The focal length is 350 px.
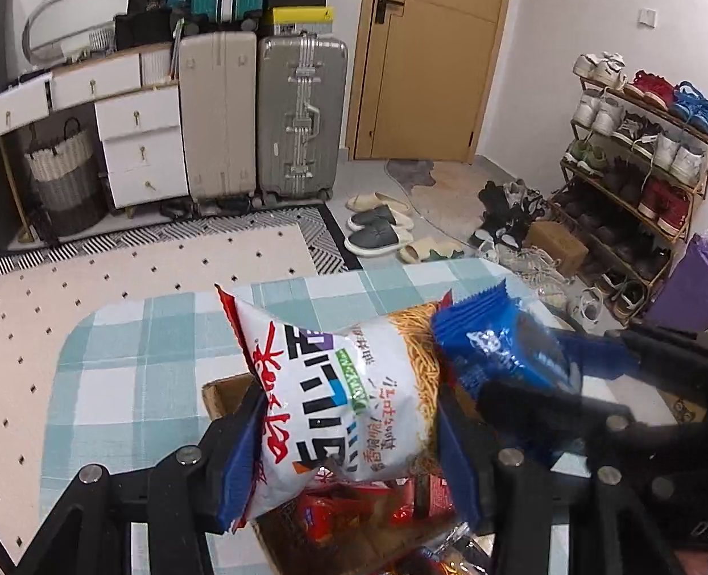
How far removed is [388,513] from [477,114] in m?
2.395

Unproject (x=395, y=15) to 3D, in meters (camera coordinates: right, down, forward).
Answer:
(0.229, -1.492, 1.478)

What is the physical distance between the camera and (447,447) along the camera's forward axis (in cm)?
9.0

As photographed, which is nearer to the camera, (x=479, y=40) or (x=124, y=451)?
(x=124, y=451)

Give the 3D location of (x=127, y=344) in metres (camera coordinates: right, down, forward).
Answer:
(-0.280, 0.068, 0.362)

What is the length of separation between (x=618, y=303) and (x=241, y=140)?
68.42 inches

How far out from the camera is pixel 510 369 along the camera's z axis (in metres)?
0.103

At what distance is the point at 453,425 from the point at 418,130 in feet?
7.293

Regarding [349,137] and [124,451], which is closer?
[124,451]

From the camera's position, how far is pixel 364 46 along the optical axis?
156.9 cm

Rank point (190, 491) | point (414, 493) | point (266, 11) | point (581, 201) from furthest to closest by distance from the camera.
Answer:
point (581, 201) > point (266, 11) > point (414, 493) > point (190, 491)

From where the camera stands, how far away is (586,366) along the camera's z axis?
0.352ft

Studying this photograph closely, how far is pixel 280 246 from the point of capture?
1.282 m

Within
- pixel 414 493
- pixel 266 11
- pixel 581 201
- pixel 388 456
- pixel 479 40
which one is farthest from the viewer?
pixel 479 40

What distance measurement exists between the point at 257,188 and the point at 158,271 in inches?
23.44

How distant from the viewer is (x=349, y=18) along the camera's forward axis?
143.5cm

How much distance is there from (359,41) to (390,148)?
2.365ft

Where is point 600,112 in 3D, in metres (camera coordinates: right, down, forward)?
(1.020, -0.735, 1.045)

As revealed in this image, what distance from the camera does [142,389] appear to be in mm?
322

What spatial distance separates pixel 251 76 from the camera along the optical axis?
1.113m

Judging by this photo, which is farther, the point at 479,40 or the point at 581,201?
the point at 479,40

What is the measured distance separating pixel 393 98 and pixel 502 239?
1.074 m

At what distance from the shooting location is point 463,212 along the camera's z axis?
5.481 feet
